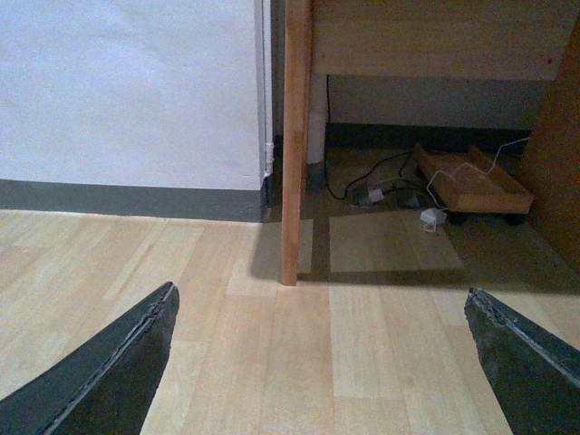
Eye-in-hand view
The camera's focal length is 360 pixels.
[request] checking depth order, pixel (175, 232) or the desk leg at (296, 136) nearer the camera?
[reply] desk leg at (296, 136)
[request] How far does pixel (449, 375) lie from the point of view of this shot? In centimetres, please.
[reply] 65.2
